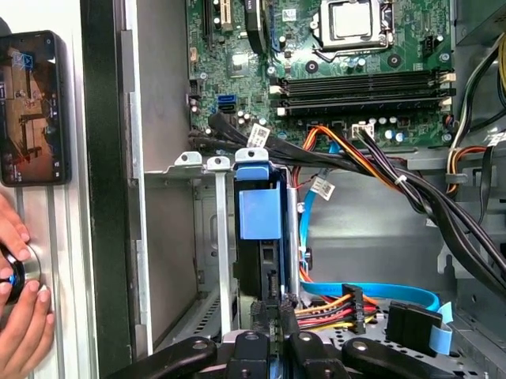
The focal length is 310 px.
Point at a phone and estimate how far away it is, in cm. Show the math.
Pixel: (32, 106)
Edge pixels: (27, 32), (35, 184)
Size in the image = √((35 − 27)² + (184 − 32)²) = 152 px
True size ≈ 16.4 cm
Distance from the camera = focal length × true size / size in the image = 310 × 16.4 / 152 = 33.4 cm
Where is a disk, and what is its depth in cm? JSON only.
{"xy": [257, 213], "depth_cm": 16.4}
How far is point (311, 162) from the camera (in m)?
0.24
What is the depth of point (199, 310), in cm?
26.3
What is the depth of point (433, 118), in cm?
28.4
